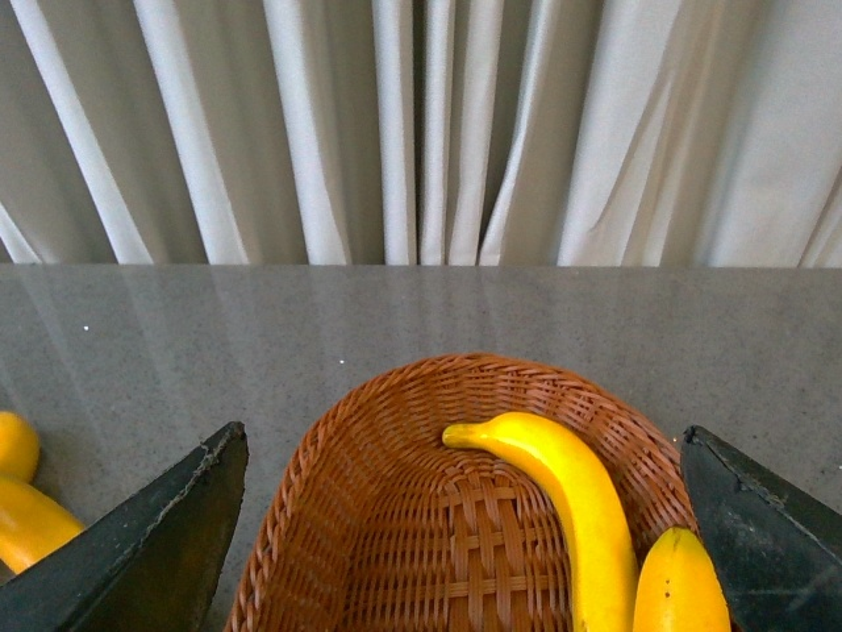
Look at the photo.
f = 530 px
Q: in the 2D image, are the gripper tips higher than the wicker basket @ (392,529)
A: yes
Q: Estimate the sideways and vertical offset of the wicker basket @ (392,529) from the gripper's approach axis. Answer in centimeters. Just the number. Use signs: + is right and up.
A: [-2.7, -21.6]
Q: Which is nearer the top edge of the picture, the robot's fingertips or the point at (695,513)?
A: the robot's fingertips
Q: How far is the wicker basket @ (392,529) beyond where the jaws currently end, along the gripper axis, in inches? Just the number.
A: 5.9
